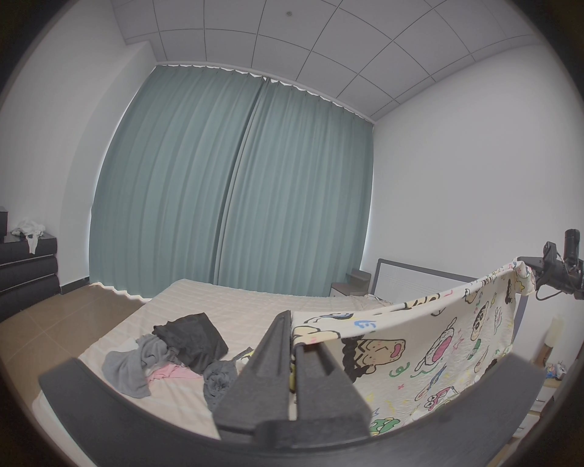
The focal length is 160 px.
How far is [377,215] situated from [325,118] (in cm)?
144.4

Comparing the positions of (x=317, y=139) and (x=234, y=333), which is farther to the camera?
(x=317, y=139)

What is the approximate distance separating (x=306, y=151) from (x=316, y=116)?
1.910ft

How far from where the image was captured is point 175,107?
121.2 centimetres

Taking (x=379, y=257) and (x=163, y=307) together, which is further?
(x=379, y=257)

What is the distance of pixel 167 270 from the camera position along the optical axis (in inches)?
51.26

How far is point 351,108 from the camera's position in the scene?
184.3 cm

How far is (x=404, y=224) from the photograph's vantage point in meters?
1.418

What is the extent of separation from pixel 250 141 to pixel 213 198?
2.340 ft

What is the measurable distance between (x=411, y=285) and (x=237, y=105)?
101.43 inches

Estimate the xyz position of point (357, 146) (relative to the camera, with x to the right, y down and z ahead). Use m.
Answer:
(0.909, -1.202, 1.914)

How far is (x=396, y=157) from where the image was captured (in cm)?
159.3

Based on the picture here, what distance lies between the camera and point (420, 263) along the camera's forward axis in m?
1.166

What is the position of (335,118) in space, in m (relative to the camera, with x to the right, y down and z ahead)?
(0.602, -1.572, 1.812)

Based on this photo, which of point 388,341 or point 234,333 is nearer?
point 388,341

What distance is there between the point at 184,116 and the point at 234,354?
2.130 meters

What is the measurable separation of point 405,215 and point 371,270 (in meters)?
0.750

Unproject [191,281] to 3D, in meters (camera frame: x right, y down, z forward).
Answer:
(-0.859, 0.414, 1.182)

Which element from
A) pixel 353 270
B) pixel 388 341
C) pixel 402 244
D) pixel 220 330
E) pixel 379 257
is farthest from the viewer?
pixel 353 270

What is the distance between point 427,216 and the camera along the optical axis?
3.808 feet

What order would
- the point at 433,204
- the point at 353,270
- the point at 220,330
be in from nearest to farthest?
the point at 220,330
the point at 433,204
the point at 353,270

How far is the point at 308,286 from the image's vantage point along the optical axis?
1.745 metres

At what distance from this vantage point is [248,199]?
1.523 meters
